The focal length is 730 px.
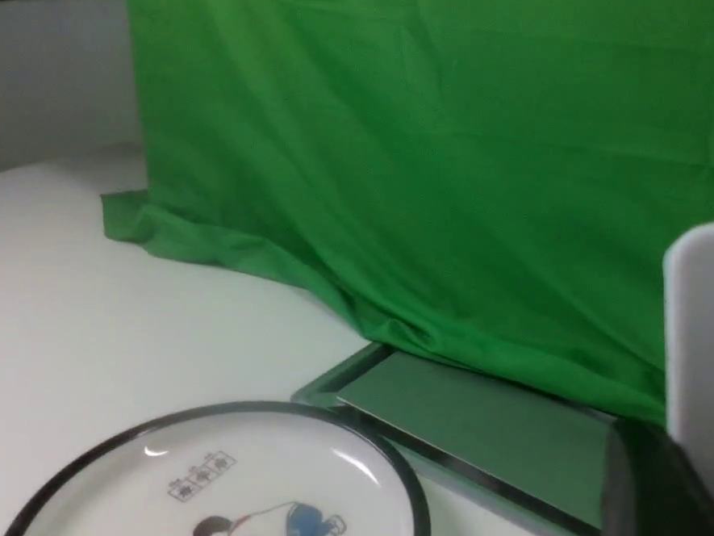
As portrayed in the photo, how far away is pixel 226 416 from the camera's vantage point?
1.386 ft

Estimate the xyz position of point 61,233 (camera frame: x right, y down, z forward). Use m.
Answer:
(-0.272, -0.031, 0.715)

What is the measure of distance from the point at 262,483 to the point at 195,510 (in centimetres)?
3.5

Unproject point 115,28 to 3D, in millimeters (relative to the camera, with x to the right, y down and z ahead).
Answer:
(-560, -560, 1806)

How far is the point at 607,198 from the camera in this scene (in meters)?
0.410

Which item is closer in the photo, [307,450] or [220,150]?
[307,450]

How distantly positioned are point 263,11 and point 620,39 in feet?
0.905

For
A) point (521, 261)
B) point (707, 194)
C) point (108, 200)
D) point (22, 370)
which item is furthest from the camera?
point (108, 200)

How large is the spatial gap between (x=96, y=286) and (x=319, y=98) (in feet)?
0.794

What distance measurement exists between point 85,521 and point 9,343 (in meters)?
0.217

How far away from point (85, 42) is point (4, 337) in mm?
1357

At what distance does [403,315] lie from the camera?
524mm

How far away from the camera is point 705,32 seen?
0.349m

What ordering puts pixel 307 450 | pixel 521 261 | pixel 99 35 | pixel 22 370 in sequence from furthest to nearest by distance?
pixel 99 35 > pixel 22 370 > pixel 521 261 > pixel 307 450

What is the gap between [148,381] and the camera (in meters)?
0.496

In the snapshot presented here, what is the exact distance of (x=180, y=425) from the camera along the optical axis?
41.6cm

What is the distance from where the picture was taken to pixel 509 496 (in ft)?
1.249

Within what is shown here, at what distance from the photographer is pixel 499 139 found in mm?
445

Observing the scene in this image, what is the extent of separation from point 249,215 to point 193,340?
14.1 centimetres

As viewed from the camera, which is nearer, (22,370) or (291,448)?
(291,448)

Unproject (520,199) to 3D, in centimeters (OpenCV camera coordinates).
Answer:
(10.2, -4.3, 44.8)

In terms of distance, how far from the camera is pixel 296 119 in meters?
0.561

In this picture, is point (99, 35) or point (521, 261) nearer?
point (521, 261)
